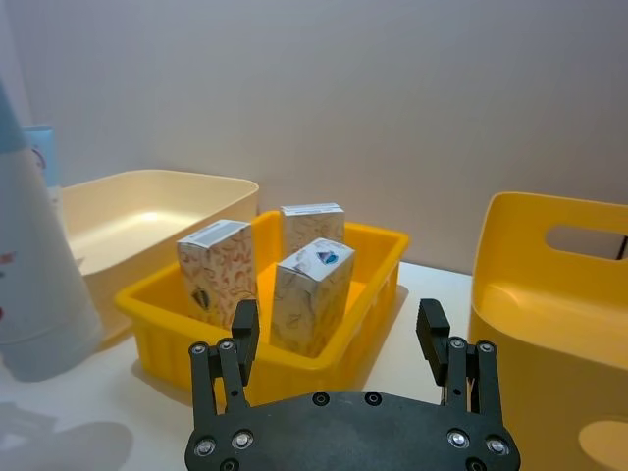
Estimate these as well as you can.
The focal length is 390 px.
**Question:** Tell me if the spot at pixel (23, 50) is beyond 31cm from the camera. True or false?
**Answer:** true

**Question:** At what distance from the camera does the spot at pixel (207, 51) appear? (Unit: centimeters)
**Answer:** 54.0cm from the camera.

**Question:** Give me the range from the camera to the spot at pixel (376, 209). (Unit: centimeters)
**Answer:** About 51.8cm from the camera.

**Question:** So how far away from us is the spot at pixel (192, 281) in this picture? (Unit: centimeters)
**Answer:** Maybe 32.0cm.

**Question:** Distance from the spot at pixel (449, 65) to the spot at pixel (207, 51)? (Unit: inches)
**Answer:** Estimated: 13.0in.

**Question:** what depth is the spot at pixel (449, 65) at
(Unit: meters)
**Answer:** 0.423m from the camera.

